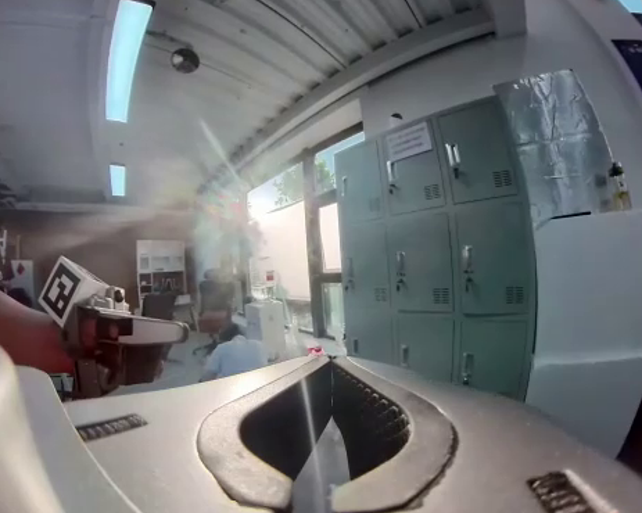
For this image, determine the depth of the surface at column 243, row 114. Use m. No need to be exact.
2.01 meters
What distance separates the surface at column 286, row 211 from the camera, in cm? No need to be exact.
273 centimeters
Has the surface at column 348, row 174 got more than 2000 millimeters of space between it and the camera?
no
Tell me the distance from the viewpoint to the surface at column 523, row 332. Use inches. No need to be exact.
22 inches
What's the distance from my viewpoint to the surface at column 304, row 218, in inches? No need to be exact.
98 inches
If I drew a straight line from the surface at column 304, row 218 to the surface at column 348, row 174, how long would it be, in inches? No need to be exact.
56 inches
